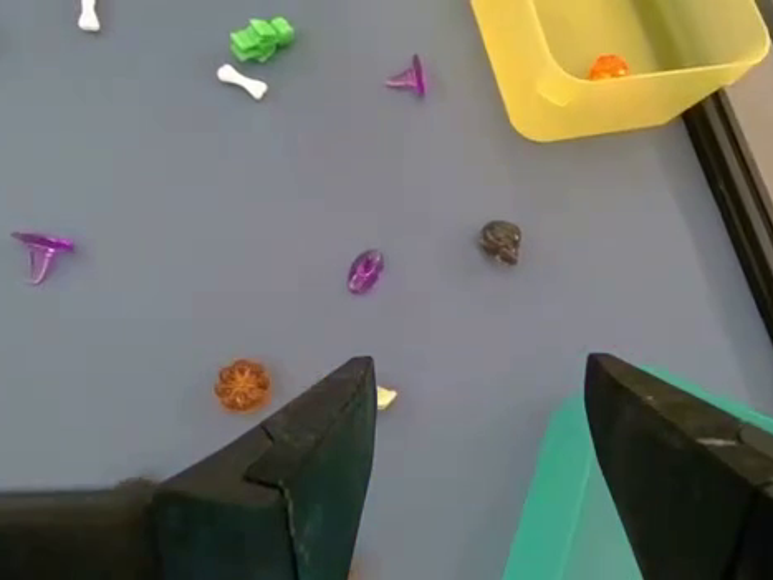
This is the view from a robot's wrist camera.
Would nudging the purple bead at [364, 270] rightward in the camera's view give it more room from the white bone? -> Yes.
After a 180-degree roll of the camera about its lens axis, is the white bone pictured to the right or left of the purple bead at [364, 270]? -> Right.
With scissors working down from the picture's top, which of the orange pumpkin-like trinket or the white bone do they reach first? -> The white bone.
